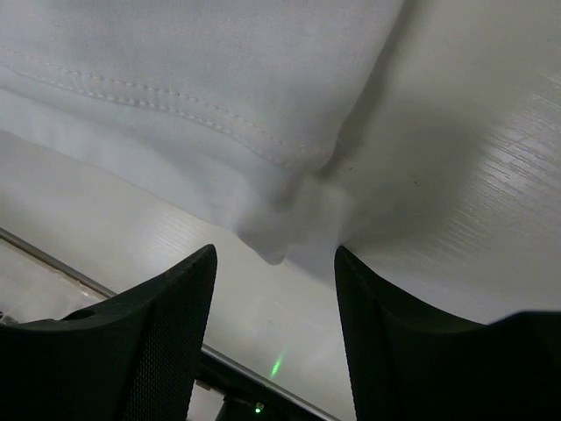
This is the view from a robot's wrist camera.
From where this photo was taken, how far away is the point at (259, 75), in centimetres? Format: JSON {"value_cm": 9.8}
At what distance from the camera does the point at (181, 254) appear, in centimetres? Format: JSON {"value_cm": 21.1}
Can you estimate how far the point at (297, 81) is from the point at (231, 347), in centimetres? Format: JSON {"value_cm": 25.9}
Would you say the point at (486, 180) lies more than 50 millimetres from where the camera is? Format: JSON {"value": true}
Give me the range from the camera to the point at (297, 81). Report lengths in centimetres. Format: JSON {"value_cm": 9.5}
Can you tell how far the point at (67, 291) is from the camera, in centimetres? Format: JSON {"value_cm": 36.0}
